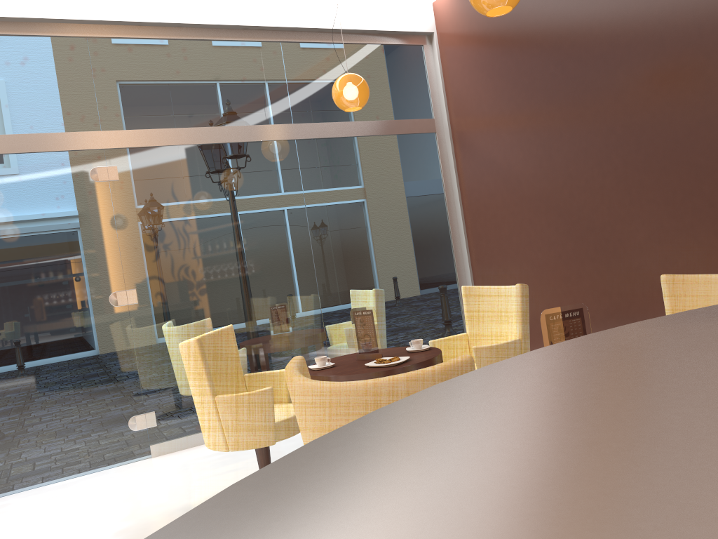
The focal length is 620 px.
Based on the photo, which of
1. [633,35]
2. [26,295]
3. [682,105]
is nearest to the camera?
[682,105]

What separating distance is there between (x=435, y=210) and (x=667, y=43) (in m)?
2.74

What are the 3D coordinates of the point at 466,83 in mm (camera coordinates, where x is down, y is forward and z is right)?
(-1795, 6019, 1042)

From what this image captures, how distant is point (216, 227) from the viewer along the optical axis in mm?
5323

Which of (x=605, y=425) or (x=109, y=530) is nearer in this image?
(x=605, y=425)

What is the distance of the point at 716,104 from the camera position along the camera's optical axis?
3.75 m

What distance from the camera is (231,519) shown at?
20.6 inches

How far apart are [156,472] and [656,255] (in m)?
3.90

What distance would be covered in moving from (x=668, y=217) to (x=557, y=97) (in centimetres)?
139

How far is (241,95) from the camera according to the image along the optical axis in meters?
5.48

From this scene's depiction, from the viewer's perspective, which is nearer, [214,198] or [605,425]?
[605,425]

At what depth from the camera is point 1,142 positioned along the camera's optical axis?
4.64 meters

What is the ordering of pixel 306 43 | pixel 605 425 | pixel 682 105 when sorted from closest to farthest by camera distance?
pixel 605 425 < pixel 682 105 < pixel 306 43

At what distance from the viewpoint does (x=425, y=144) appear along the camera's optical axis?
20.7 feet

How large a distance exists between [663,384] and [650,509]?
0.36 metres

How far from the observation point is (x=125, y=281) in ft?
16.3

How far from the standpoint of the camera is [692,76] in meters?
3.87

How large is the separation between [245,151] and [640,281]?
11.1ft

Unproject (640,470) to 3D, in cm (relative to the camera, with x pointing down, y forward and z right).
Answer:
(16, 50, 22)

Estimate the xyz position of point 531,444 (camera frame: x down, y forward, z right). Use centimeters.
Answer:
(17, 60, 17)

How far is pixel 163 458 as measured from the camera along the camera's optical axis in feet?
16.1

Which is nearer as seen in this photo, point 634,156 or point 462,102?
point 634,156

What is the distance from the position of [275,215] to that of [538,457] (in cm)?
512
